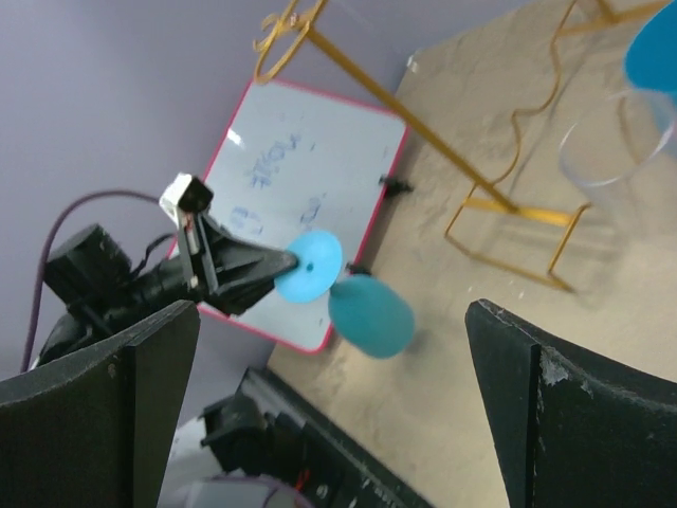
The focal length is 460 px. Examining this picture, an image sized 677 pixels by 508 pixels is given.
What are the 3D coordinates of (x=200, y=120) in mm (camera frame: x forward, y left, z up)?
(823, 247, 239)

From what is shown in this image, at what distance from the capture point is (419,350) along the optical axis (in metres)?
0.558

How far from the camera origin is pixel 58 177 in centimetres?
72.4

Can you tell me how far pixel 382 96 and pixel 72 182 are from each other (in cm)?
58.8

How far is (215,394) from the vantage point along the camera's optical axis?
87.4 cm

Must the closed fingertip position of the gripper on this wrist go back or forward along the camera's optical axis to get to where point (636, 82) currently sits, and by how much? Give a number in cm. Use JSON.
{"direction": "forward", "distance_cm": 13.3}

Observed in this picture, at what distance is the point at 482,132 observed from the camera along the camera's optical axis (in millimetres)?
653

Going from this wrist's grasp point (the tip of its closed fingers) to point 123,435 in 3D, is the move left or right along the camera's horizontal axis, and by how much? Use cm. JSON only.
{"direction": "left", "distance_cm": 4.4}

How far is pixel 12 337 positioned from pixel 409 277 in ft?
2.052

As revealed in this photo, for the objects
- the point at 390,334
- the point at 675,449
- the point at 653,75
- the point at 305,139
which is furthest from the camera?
the point at 305,139

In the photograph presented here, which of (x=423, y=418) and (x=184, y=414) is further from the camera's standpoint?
(x=184, y=414)

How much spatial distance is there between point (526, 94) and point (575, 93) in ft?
0.266

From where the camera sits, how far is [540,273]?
1.545ft

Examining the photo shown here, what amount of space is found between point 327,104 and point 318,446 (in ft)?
1.778

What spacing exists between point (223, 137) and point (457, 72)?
41.4 cm

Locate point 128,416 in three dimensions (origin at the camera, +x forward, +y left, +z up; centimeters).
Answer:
(9.9, 4.6, -3.6)

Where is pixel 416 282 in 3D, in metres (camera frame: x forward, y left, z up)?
(0.621, -0.105, -0.038)

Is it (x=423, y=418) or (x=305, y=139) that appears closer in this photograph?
(x=423, y=418)

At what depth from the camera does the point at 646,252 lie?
39.4cm

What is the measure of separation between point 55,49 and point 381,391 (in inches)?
27.87

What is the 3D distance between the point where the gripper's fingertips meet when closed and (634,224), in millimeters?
183

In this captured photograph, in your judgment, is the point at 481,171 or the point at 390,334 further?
the point at 481,171

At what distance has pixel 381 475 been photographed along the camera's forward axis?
0.517 meters

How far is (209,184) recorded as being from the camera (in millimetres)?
771

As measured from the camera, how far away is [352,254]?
720 millimetres

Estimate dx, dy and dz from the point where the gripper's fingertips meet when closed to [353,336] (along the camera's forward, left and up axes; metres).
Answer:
(0.332, -0.018, -0.068)

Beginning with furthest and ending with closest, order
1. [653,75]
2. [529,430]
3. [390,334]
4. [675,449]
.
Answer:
[390,334] → [653,75] → [529,430] → [675,449]
